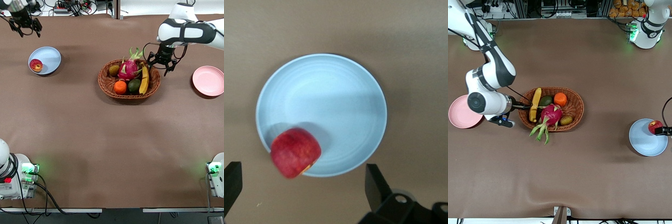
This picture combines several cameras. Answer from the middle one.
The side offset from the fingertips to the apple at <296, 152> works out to nineteen millimetres left.
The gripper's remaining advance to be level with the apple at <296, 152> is one hundred twenty-two millimetres.
